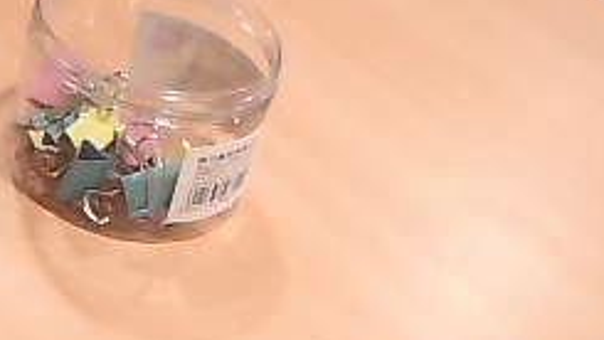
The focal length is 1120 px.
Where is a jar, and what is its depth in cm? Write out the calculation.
Pixel: (149, 72)
Edge pixels: (22, 69), (257, 133)
Apparent size = sqrt((257 - 22)^2 + (133 - 69)^2) = 244 px
Physical size ≈ 9.4 cm
Distance from the camera = focal length * physical size / apparent size = 1120 * 9.4 / 244 = 43.1 cm
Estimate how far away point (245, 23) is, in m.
0.458
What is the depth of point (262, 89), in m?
0.422
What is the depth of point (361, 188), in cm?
49.9
